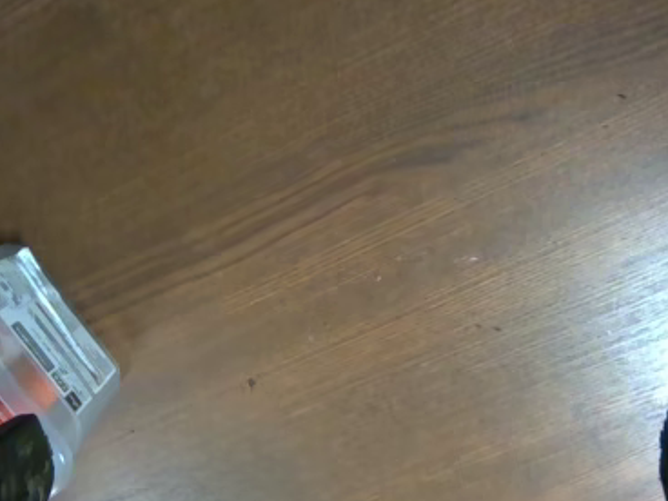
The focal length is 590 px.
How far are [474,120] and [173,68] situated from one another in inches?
6.70

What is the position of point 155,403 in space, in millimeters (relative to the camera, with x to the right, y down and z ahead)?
(-114, 98, 377)

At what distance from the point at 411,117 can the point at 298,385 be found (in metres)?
0.176

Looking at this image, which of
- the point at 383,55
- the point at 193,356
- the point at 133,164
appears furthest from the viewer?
the point at 193,356

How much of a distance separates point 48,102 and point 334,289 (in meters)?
0.198

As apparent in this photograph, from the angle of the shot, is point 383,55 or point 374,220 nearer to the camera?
point 383,55

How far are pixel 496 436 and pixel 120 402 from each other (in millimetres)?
239

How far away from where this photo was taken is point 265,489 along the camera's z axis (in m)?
0.389

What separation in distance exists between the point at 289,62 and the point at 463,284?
16.1 cm

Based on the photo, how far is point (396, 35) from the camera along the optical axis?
31.5 centimetres

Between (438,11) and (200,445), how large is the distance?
0.299 meters

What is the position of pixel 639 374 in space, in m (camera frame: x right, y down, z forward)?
(0.184, 0.075, 0.355)

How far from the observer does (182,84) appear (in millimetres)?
327

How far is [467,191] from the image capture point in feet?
1.093

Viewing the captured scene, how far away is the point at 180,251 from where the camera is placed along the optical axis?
351 mm

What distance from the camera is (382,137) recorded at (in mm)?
328

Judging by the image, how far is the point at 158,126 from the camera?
333mm

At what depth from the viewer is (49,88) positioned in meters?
0.332

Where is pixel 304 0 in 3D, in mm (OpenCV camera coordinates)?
(-16, -135, 313)

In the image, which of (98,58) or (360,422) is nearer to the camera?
(98,58)

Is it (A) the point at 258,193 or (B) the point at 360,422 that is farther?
(B) the point at 360,422

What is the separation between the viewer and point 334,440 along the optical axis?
14.83 inches

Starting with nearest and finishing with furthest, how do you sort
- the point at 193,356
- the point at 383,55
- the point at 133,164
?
the point at 383,55
the point at 133,164
the point at 193,356
